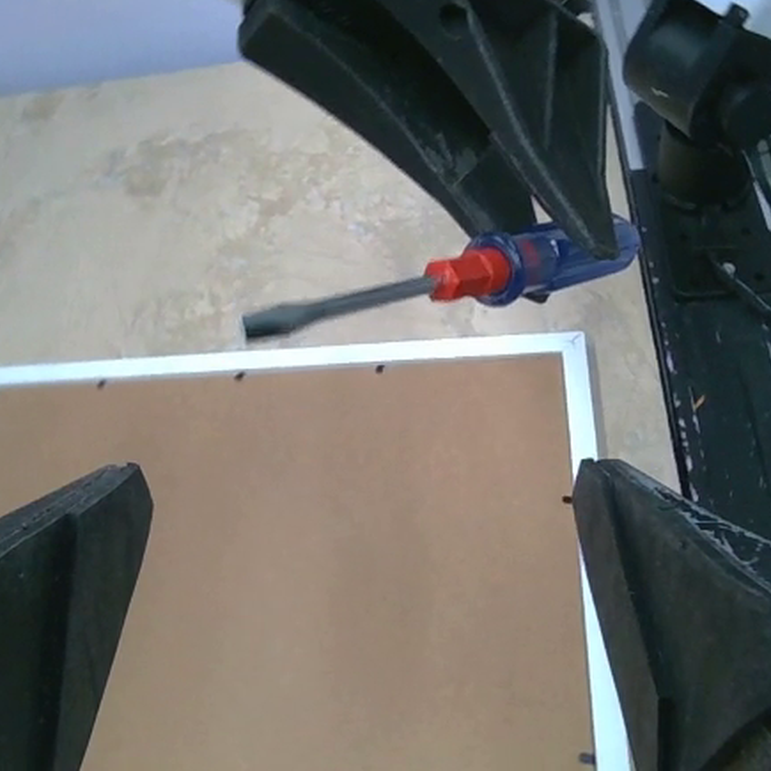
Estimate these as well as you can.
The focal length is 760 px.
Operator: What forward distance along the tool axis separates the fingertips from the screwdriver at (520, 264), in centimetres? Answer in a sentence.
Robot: The screwdriver at (520, 264) lies ahead of the gripper tips, along the gripper axis, by 7.3 centimetres.
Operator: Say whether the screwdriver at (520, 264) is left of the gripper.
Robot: nope
